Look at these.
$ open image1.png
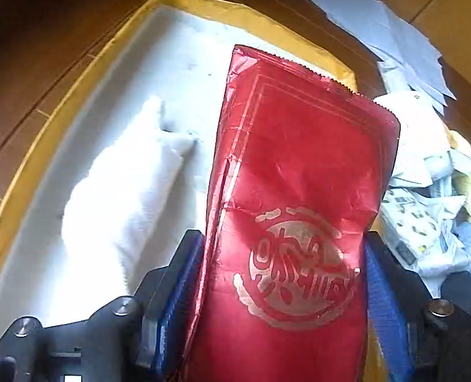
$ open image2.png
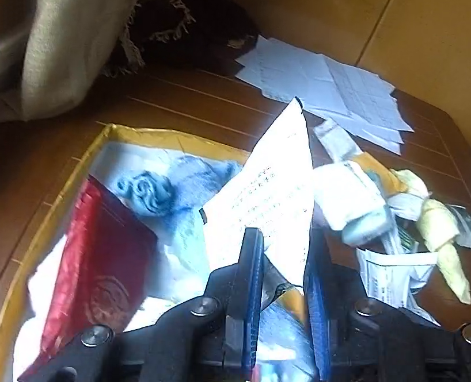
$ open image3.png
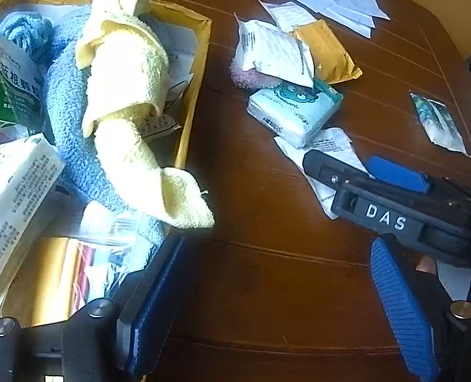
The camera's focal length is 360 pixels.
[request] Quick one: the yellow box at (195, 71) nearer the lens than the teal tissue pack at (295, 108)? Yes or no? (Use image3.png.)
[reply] yes
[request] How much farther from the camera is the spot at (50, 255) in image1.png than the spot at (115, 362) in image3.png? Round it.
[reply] 9 cm
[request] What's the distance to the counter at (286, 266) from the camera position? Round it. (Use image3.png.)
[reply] 23 cm
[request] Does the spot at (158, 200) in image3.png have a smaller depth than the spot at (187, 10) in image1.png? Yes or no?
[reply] yes
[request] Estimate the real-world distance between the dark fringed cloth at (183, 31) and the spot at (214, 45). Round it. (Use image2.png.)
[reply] 9 cm
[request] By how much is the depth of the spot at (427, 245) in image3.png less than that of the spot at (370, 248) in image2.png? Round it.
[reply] 20 cm
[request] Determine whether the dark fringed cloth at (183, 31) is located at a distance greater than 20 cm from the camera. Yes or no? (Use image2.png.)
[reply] yes
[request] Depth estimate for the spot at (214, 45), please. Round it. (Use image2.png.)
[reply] 58 cm
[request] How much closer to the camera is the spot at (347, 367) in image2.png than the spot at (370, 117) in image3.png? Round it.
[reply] 27 cm
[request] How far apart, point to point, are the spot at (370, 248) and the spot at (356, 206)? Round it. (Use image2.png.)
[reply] 5 cm
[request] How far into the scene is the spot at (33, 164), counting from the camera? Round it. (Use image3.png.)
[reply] 14 cm
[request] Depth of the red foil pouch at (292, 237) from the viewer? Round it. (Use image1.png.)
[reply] 11 cm
